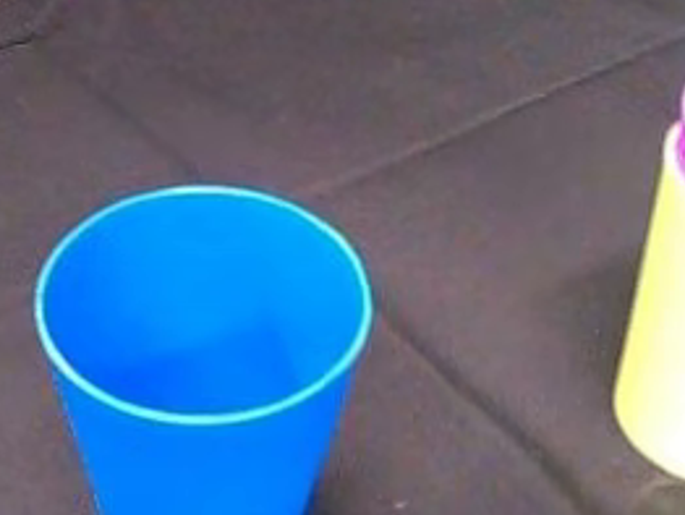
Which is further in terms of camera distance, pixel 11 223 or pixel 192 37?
pixel 192 37

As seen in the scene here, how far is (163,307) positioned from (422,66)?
216mm

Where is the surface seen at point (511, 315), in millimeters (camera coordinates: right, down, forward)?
(48, 17, 317)

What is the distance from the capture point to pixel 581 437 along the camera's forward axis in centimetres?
28.5

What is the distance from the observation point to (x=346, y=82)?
404 millimetres

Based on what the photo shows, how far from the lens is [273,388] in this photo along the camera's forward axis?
9.61 inches

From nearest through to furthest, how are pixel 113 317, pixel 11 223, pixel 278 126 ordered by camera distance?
1. pixel 113 317
2. pixel 11 223
3. pixel 278 126

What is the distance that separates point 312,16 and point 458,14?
62mm

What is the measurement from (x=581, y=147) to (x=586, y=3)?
0.11 m

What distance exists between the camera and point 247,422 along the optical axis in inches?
6.84

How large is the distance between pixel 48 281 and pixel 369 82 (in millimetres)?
232

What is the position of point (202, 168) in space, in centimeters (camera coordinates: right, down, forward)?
(-4.9, -3.1, 35.5)

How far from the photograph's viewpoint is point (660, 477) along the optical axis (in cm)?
27.8

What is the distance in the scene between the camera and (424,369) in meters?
0.30

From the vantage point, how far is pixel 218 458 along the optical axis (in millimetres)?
180

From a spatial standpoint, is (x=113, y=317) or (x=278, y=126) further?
(x=278, y=126)

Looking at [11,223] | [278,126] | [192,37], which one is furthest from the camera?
[192,37]

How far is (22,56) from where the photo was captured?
0.40 meters

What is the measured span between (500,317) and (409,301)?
0.03m

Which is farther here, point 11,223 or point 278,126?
point 278,126

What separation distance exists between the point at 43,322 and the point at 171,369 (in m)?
0.06

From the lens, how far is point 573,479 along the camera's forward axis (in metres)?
0.27

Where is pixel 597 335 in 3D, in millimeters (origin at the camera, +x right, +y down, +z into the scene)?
(72, 23, 314)
